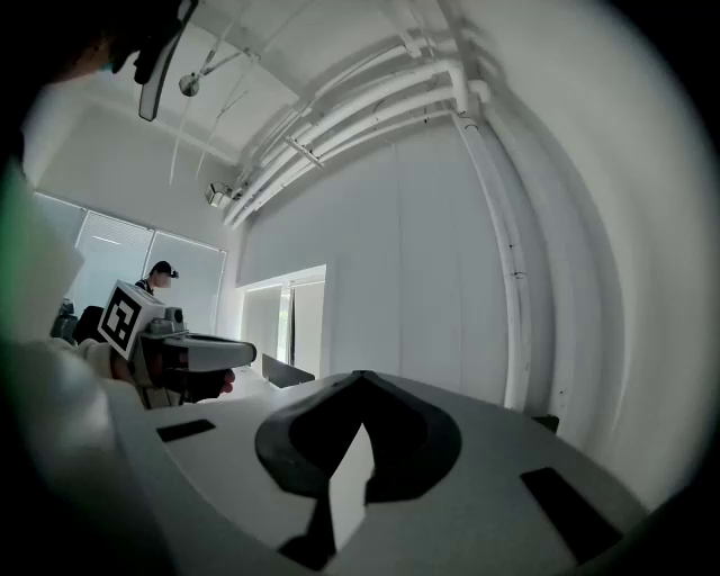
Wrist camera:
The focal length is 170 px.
camera to pixel (228,286) distance pls
No need to be exact. Spell it out.
Answer: Ninety-three inches
I wonder if pixel (324,209) is further away from the camera than pixel (222,237).
Answer: Nope
Camera-to-pixel (342,334) range? No need to be exact. Spell it out.
Answer: Forty-two inches
What distance separates pixel (450,153) from the camera? No need to be exact. Spell it out.
Answer: Thirty-three inches
Could you estimate how far pixel (305,140) is from the camera? No need to be exact. Spell it out.
Answer: Forty-five inches
How far is pixel (471,189) from me, looking through this camera? No need to be exact. Spell it out.
Answer: Thirty inches
Estimate the real-world distance between pixel (450,153) and pixel (222,237). No need to be exact. Spell it out.
Answer: One hundred twenty-eight inches
From pixel (228,286), how far is pixel (324,209)? No need to be exact. Spell it out.
Answer: Eighty-five inches
